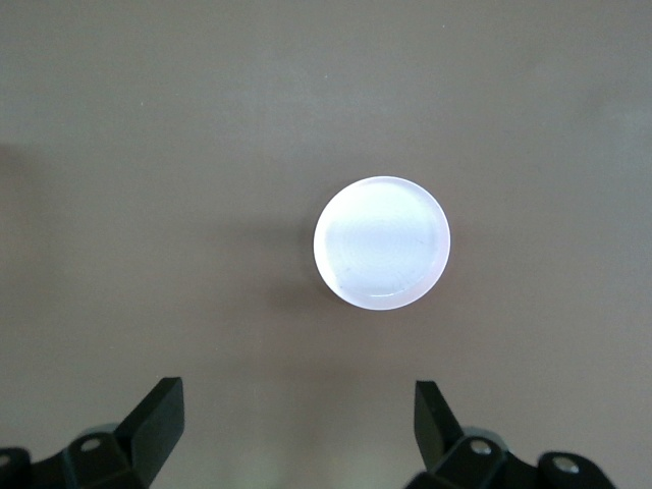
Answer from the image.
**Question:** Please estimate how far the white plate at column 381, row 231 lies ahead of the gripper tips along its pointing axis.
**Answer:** Estimated 38.6 cm.

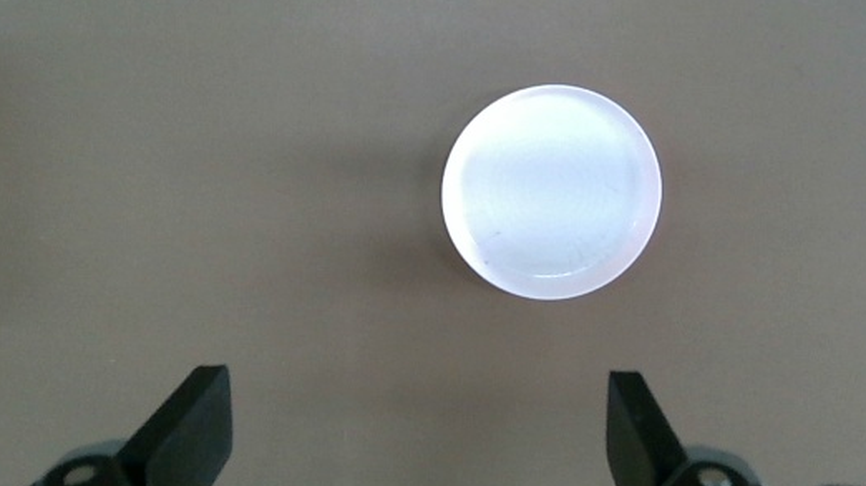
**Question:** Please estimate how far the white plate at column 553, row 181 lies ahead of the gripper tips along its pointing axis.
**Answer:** Estimated 39.0 cm.

